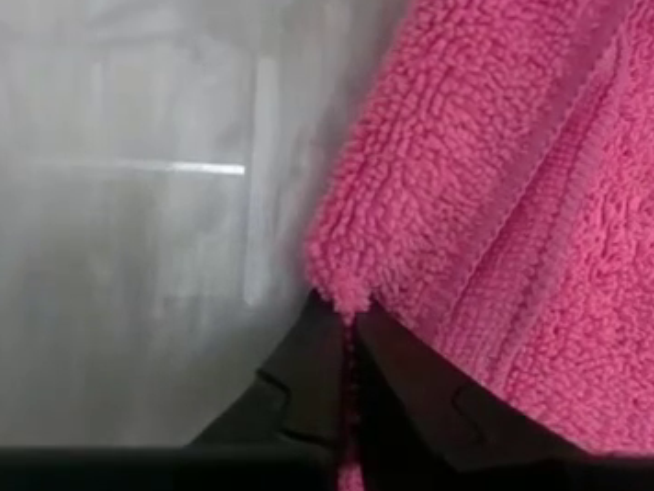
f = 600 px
the spot at pixel x=296, y=54 depth estimate: 10 centimetres
Distance (the spot at pixel x=590, y=262, the spot at pixel x=98, y=26): 10 centimetres
the spot at pixel x=98, y=26 z distance from camera: 9 centimetres
the spot at pixel x=48, y=429 range from camera: 9 centimetres
range to the spot at pixel x=190, y=37: 10 centimetres
viewer distance to the spot at pixel x=318, y=35: 11 centimetres
the spot at pixel x=202, y=19 depth value: 10 centimetres
